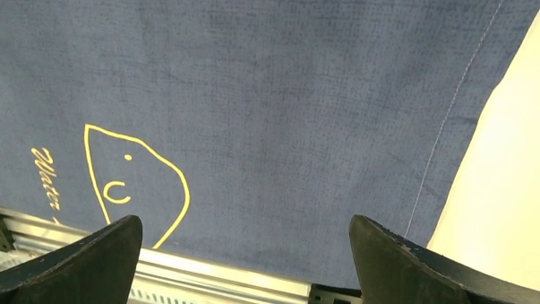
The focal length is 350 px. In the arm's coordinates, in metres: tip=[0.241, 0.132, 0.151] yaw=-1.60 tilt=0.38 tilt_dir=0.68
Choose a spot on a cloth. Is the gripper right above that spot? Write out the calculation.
Cloth: pixel (242, 102)
Going straight down, the gripper lands at: (294, 101)
Gap right in the picture: about -0.040 m
Gap up in the picture: about -0.006 m
Picture right, in the arm's axes = (cos(yaw), sin(yaw)) = (cos(-1.60), sin(-1.60)) = (-0.029, -1.000)
Picture up, in the arm's axes = (-sin(yaw), cos(yaw)) = (1.000, -0.029)
Move = gap right * picture right + gap up * picture up = -0.040 * (-0.029, -1.000) + (-0.006) * (1.000, -0.029) = (-0.005, 0.040) m
New position = tip + move = (0.241, 0.132) + (-0.005, 0.040) = (0.236, 0.172) m
Length of the move = sqrt((-0.005)^2 + 0.040^2) = 0.040 m
Lined up (within 0.02 m)? 0.040 >= 0.02, so no
